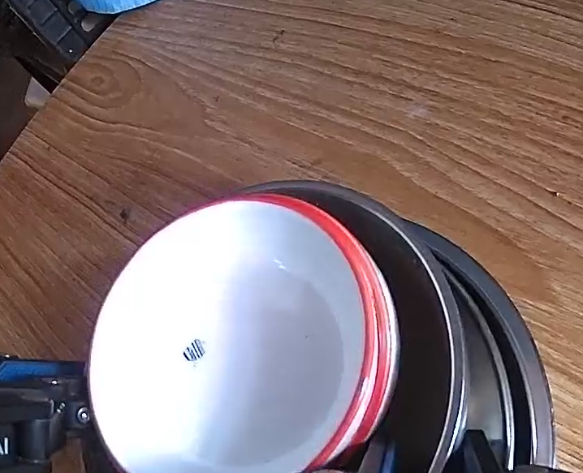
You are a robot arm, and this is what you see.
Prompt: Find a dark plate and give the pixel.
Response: [529, 371]

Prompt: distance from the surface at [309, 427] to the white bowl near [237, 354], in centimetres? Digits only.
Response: 2.9

